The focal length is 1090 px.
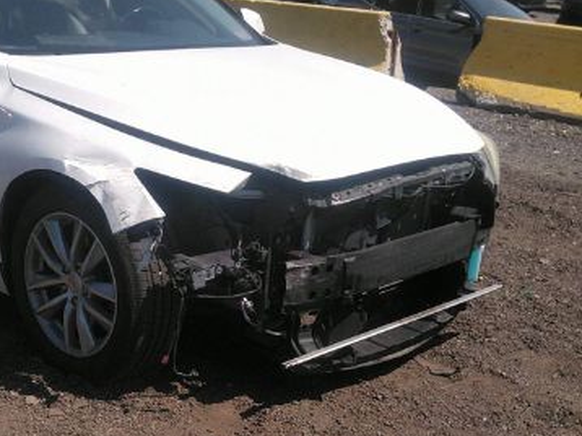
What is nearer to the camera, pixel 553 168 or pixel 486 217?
pixel 486 217

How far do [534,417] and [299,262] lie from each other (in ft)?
4.01

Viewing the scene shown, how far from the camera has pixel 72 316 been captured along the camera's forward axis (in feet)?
13.6

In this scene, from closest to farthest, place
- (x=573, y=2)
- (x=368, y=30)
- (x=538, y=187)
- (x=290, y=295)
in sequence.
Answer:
(x=290, y=295) → (x=538, y=187) → (x=368, y=30) → (x=573, y=2)

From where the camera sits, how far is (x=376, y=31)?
11.2 m

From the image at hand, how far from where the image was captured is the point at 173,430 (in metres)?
3.98

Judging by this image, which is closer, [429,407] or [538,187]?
[429,407]

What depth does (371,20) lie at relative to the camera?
11.2 meters

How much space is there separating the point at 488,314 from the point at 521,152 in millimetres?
3913

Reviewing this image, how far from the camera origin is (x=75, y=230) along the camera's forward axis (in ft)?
13.3

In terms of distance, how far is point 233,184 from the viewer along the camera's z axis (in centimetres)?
378

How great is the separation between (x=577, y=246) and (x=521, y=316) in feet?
4.41

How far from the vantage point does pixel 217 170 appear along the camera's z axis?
382cm

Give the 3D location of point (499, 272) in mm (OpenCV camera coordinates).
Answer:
(1130, 298, 5962)

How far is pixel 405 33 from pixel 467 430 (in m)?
9.89

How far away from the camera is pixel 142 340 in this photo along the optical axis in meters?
3.92

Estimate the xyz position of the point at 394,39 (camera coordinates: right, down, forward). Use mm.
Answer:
(1049, -1818, 11299)

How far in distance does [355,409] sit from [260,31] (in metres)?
2.36

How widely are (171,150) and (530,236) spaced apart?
3.36 m

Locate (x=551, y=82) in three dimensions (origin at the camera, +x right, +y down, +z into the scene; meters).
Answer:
(2.44, -1.27, 10.42)

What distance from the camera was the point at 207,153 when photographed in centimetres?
386

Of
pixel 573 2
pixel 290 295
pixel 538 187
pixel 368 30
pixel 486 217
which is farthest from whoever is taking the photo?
pixel 573 2

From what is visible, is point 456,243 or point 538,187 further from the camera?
point 538,187
